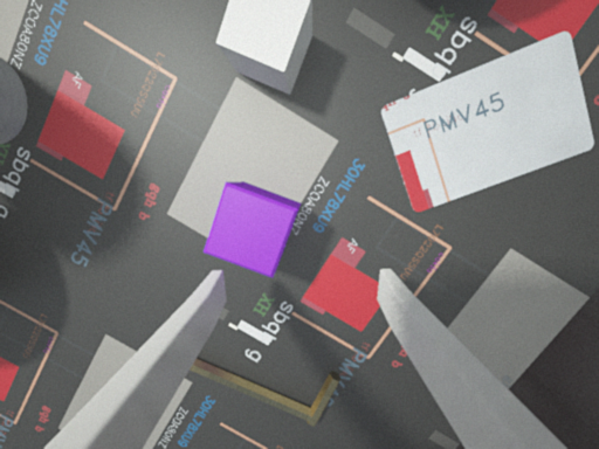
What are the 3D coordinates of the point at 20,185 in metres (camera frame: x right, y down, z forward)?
(-0.149, -0.021, 0.141)

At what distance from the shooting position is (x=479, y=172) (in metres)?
0.13

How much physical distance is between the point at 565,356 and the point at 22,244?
0.44 m

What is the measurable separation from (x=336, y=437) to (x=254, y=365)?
0.07m

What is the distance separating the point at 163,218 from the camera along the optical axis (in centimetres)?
14.0

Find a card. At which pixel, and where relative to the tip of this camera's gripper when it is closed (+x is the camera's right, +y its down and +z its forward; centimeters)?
(490, 123), offset (8.9, -7.3, 1.4)

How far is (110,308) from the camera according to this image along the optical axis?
151mm

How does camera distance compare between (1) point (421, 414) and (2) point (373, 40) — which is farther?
(1) point (421, 414)

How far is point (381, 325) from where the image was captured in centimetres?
14.4

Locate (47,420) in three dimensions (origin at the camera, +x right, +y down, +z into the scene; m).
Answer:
(-0.159, 0.124, 0.167)

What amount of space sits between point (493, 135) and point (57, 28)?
0.701 feet

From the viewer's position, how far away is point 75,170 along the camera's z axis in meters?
0.14

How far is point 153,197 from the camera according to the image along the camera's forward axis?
0.455ft

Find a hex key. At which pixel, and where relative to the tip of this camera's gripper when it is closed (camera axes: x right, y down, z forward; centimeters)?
(270,393), offset (-1.7, 7.1, 4.1)

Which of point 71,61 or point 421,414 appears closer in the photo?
point 71,61

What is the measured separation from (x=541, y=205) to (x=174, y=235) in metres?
0.19

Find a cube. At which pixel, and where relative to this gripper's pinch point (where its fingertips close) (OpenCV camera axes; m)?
(252, 227), offset (-0.020, -0.024, -0.003)

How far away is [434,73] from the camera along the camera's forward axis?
12.2cm

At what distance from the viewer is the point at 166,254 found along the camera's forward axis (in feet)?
0.47
